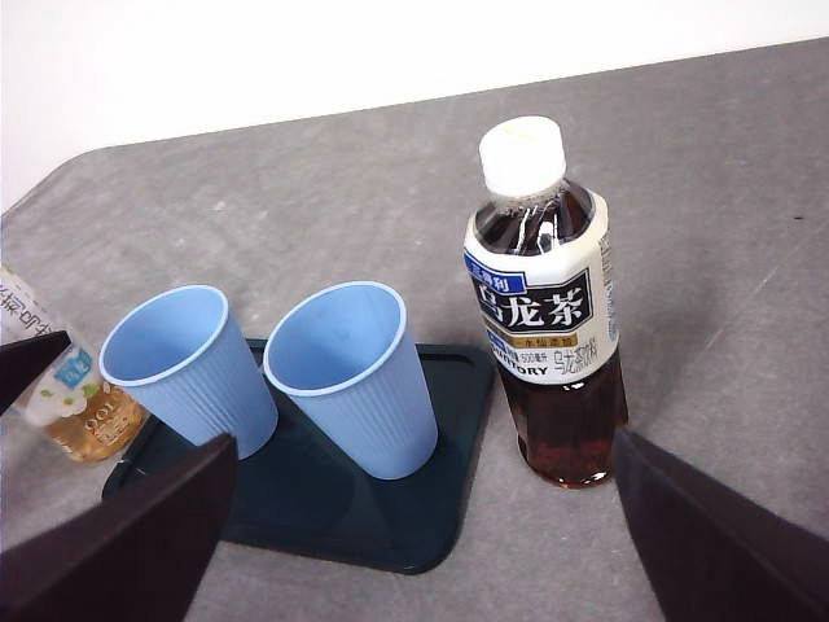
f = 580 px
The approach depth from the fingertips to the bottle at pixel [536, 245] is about 11.2cm.
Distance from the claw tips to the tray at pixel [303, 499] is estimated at 27.8cm.
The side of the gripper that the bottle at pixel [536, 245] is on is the right.
